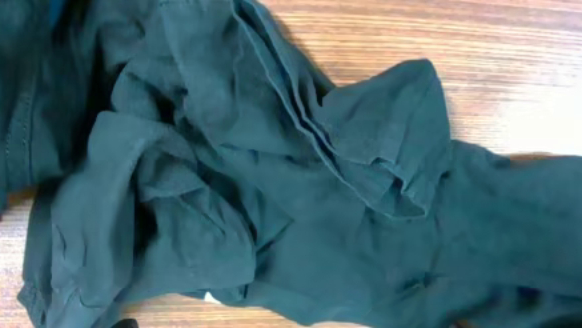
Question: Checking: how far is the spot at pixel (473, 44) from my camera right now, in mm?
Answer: 308

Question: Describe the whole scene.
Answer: Dark teal fabric lies crumpled in loose folds, covering most of the view. Beneath it is a surface with a light brown wood grain, which shows at the top and along the bottom. A bright glare shines on the surface at the right.

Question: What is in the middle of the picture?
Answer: It is a crumpled piece of dark teal cloth with a folded, stitched edge.

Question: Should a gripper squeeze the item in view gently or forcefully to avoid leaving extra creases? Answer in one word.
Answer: Gently

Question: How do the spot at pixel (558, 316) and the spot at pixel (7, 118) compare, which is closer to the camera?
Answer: spot at pixel (7, 118)

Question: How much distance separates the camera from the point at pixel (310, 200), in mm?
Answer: 292

